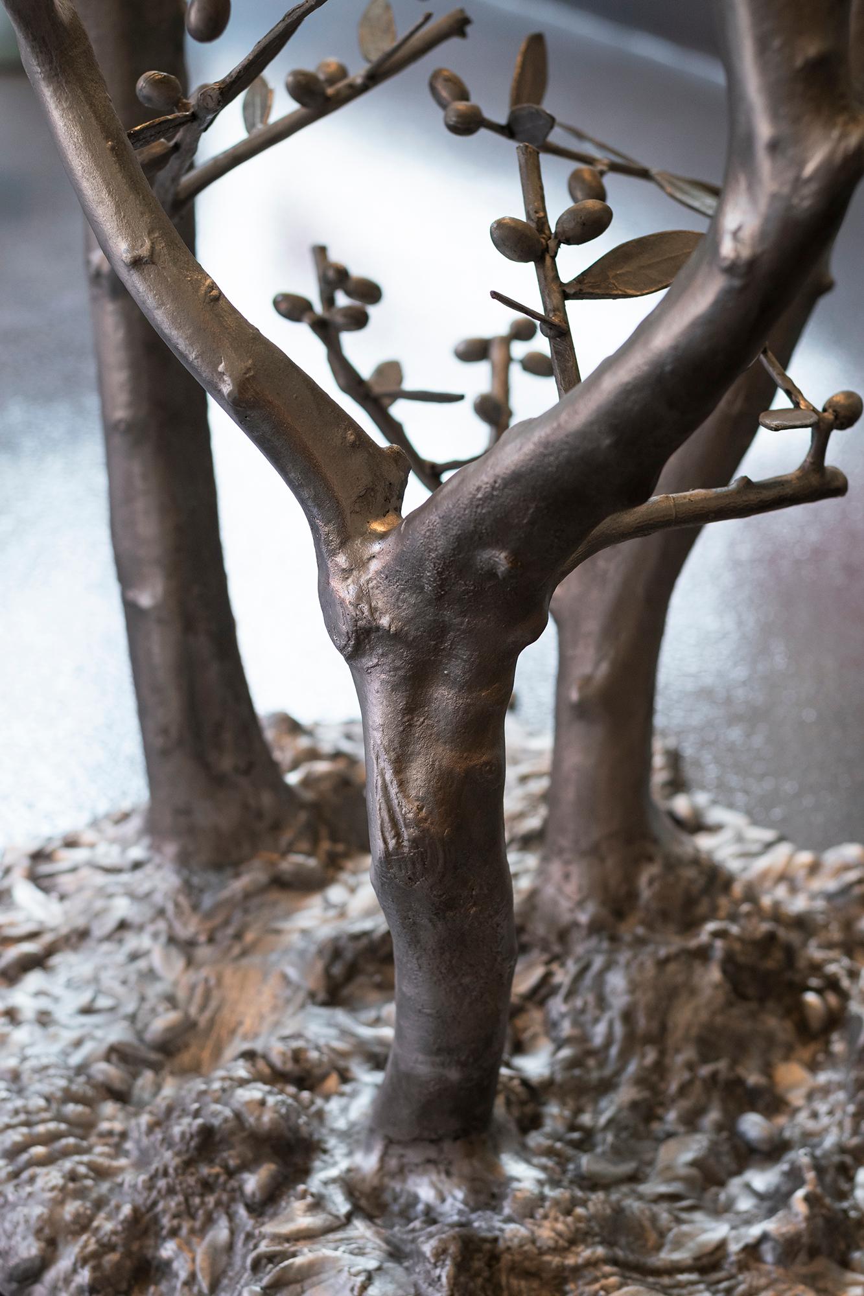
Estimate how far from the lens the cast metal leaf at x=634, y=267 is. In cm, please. 59.2
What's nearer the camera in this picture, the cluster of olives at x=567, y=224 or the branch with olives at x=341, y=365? cluster of olives
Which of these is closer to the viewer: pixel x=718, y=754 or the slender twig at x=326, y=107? slender twig at x=326, y=107
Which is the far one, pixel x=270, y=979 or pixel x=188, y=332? pixel x=270, y=979
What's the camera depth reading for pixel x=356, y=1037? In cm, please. 76.6
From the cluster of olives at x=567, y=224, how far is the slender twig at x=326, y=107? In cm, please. 17.3
